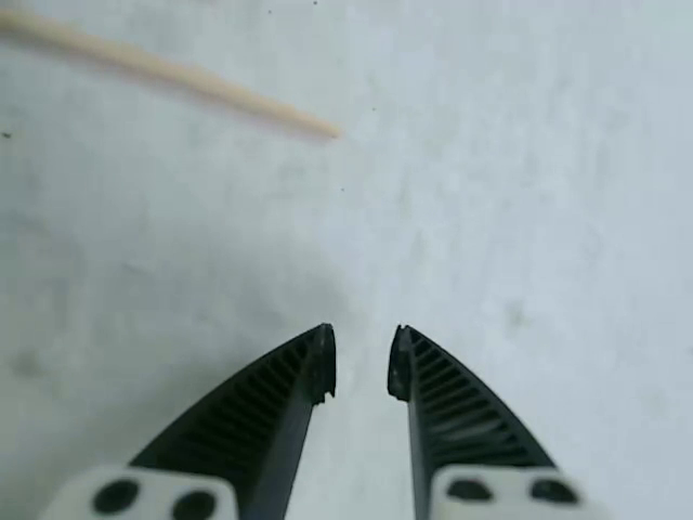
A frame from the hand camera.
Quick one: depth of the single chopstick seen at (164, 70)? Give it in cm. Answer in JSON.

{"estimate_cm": 15.1}

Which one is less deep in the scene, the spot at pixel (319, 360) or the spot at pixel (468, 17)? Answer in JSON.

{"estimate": "spot at pixel (319, 360)"}

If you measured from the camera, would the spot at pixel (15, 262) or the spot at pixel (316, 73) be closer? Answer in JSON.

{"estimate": "spot at pixel (15, 262)"}

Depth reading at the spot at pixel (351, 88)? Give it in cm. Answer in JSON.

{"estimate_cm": 17.0}

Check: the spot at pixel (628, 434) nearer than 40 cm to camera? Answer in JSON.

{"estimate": true}

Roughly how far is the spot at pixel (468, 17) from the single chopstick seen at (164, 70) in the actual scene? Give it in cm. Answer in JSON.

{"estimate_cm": 11.4}

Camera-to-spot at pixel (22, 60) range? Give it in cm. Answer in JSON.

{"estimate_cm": 14.0}

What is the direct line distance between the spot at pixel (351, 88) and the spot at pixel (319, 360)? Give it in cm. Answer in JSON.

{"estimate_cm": 10.0}

